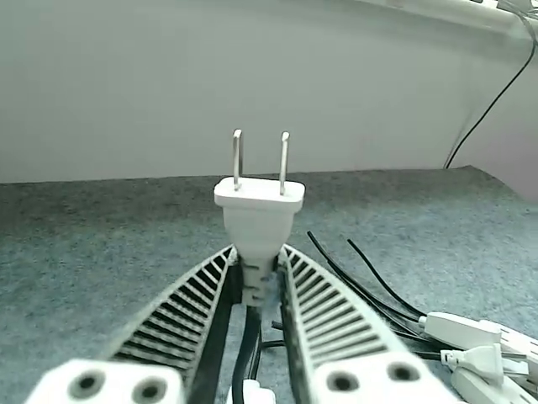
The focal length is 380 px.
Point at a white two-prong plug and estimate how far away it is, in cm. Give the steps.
Position in the image: (261, 208)
Endpoints: (214, 200), (291, 227)
Size in pixels = √((291 - 214)² + (227 - 200)²) = 82 px
True size ≈ 2.3 cm
Depth = focal length · true size / size in pixels = 380 · 2.3 / 82 = 10.7 cm
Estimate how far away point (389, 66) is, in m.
0.53
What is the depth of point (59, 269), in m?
0.31
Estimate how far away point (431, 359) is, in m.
0.30
